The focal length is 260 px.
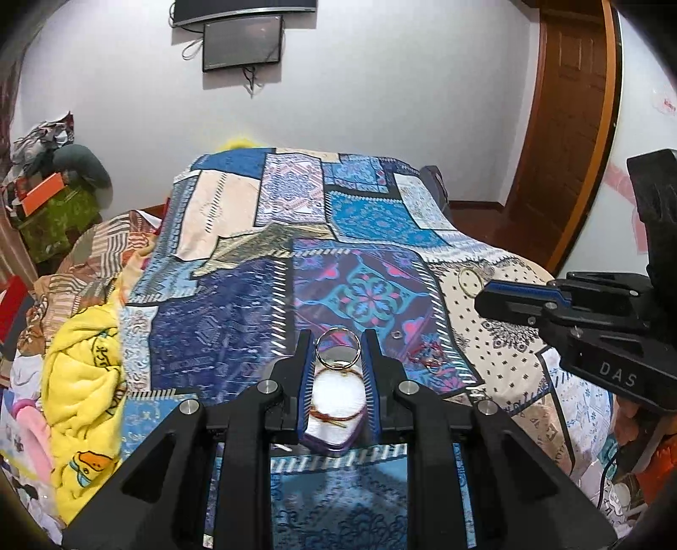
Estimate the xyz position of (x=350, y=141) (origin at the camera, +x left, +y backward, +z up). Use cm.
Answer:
(-6.3, -138.3, 76.9)

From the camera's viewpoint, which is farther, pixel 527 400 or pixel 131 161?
pixel 131 161

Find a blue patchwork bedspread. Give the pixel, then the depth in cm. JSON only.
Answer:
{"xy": [262, 305], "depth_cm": 29.6}

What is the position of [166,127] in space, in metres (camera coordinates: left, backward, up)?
(0.930, -1.008, 0.780)

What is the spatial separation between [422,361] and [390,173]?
2.124ft

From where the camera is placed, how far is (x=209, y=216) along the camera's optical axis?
51.5 centimetres

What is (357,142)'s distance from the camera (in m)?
1.397

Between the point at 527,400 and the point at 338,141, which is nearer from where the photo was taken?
the point at 527,400

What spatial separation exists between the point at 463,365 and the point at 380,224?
0.411 m

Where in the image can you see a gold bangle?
[470, 281]

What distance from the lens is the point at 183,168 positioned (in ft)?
3.905

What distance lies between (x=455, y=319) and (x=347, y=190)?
1.583 feet

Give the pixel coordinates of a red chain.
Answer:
(430, 353)

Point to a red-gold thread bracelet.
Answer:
(338,413)

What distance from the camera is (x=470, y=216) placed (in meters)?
1.872

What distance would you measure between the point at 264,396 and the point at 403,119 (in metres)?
1.659

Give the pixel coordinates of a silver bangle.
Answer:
[338,347]

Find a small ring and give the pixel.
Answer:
(397,335)

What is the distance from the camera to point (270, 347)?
258 millimetres

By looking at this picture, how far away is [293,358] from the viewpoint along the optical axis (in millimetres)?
97

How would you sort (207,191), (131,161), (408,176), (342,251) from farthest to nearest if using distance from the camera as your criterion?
1. (131,161)
2. (408,176)
3. (207,191)
4. (342,251)

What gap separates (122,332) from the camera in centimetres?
27.8

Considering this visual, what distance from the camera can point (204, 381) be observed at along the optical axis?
0.238 m
